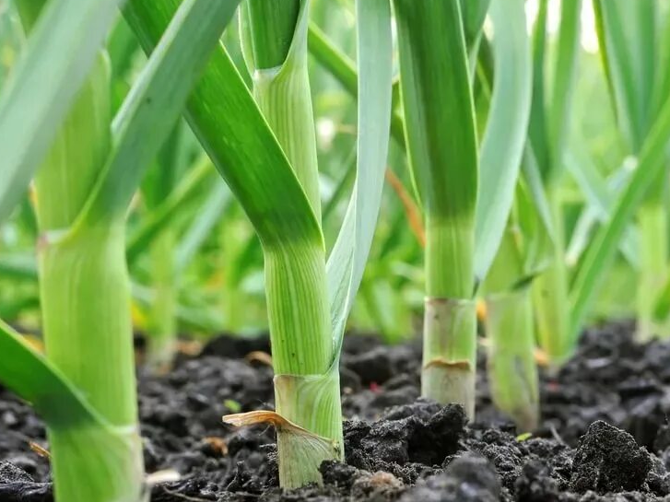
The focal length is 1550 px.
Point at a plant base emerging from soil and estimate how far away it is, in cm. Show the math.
Pixel: (513, 357)
Edges: (506, 293), (521, 432)
Size in pixels = √((521 − 506)² + (432 − 293)²) = 140 px
True size ≈ 5.2 cm
Distance from the camera = focal length × true size ÷ size in pixels = 1550 × 5.2 ÷ 140 = 57.6 cm
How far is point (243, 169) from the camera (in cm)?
40.3
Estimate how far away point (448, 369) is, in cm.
51.3
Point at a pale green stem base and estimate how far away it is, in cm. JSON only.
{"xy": [112, 392], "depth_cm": 37.0}
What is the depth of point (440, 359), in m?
0.511
